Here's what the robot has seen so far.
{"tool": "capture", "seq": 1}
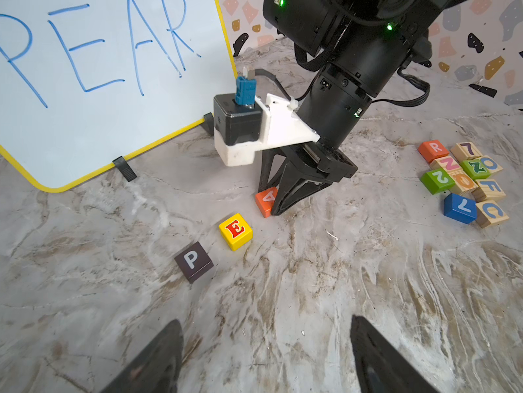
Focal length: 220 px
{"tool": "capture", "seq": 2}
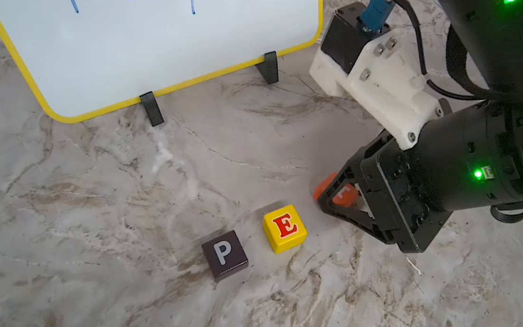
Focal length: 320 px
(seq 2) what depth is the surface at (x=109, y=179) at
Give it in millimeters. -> 300 millimetres
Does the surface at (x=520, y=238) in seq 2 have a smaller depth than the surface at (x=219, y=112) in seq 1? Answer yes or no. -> no
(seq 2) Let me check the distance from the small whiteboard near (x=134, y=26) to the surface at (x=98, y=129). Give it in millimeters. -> 100 millimetres
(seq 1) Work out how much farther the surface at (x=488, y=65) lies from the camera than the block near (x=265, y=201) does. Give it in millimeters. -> 194 millimetres
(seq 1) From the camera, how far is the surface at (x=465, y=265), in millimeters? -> 254 millimetres
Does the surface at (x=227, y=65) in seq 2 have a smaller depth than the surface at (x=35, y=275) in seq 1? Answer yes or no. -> no
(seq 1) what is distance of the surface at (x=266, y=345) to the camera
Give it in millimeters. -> 208 millimetres
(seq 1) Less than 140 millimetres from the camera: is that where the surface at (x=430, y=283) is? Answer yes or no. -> no
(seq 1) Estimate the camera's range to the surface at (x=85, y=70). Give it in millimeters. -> 258 millimetres
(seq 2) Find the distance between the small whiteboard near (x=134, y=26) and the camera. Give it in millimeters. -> 302 millimetres
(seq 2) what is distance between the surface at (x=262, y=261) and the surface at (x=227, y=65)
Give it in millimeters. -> 200 millimetres
